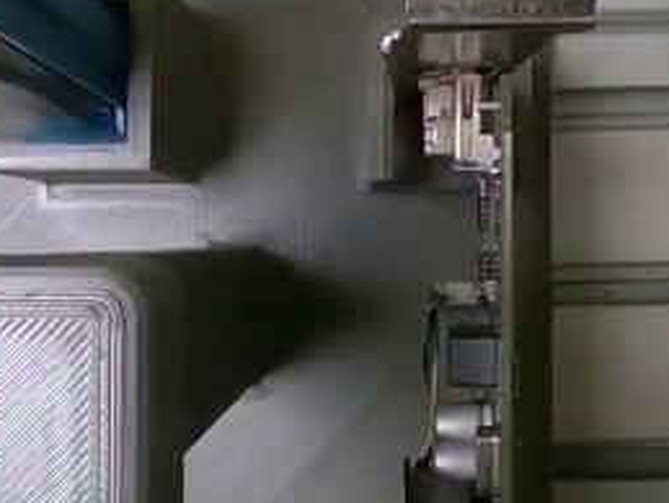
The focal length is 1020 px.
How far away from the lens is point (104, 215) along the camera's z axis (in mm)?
225

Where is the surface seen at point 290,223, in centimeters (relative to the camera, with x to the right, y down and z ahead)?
(-0.9, -0.6, 22.4)

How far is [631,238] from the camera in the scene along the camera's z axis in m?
0.23

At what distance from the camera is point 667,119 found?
226mm

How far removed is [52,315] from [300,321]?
5.55 inches

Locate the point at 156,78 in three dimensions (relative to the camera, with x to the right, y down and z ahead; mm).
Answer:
(-33, -32, 188)

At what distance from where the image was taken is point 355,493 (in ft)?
0.73

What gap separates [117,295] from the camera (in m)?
0.09

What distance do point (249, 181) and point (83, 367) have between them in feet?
0.47

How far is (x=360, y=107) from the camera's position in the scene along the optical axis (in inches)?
8.78

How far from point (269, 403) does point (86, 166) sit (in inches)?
2.66

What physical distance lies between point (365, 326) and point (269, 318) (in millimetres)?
21

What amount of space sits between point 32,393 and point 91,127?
0.380 feet

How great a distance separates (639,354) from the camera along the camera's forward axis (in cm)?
22.6

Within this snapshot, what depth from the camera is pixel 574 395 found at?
227mm

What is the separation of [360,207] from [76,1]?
0.269ft

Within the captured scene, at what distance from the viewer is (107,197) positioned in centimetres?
22.5

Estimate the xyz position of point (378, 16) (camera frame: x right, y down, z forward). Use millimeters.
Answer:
(10, -52, 223)

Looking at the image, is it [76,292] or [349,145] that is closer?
[76,292]
